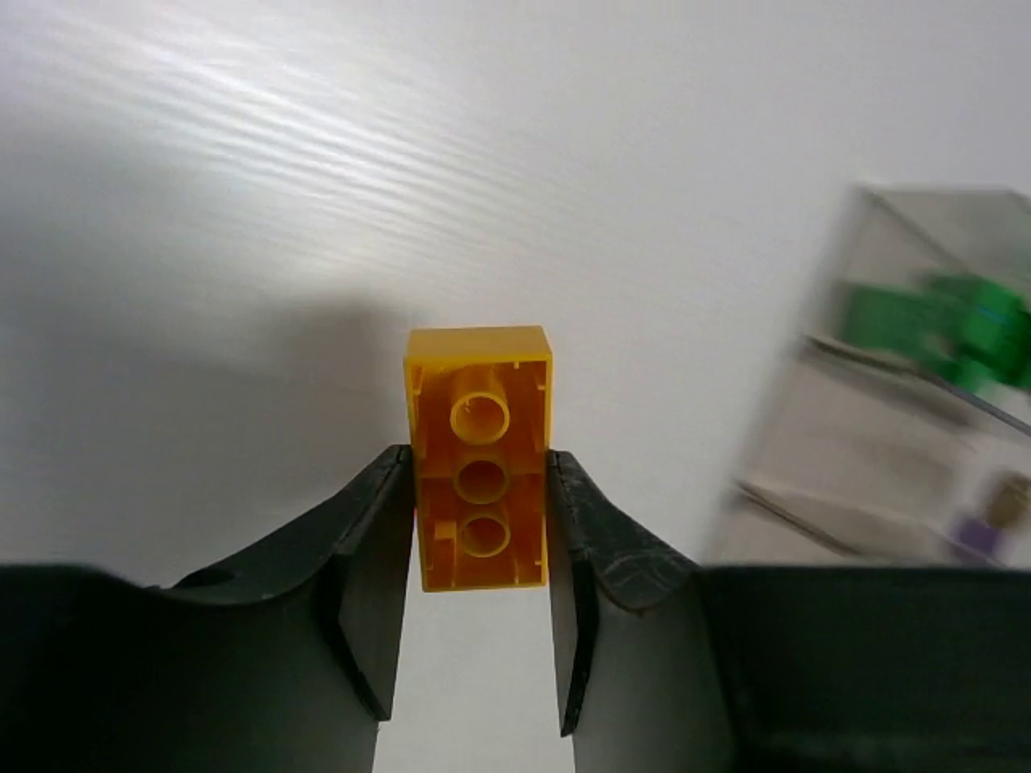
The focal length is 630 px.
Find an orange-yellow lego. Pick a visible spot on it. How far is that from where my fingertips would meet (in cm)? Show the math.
Where the fingertips would meet: pixel (480, 463), depth: about 14.9 cm
Orange-yellow lego: pixel (477, 382), depth: about 13.1 cm
Forward = object depth - fingertip depth = 13.1 - 14.9 = -1.8 cm
Right of the fingertips: about 0.0 cm
Down from the fingertips: about -1.9 cm
Total distance = sqrt(forward^2 + right^2 + down^2) = sqrt((-1.8)^2 + 0.0^2 + (-1.9)^2) = 2.6 cm
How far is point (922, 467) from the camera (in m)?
0.390
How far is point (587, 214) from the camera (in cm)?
21.3
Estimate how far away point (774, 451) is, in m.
0.309
